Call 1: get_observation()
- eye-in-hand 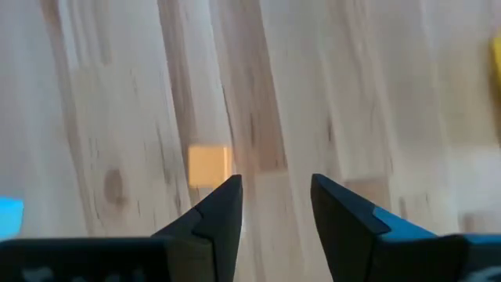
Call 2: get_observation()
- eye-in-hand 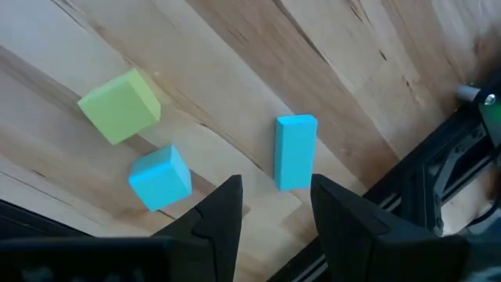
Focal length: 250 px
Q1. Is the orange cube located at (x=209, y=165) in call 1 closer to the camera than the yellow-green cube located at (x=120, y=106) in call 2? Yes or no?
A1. No

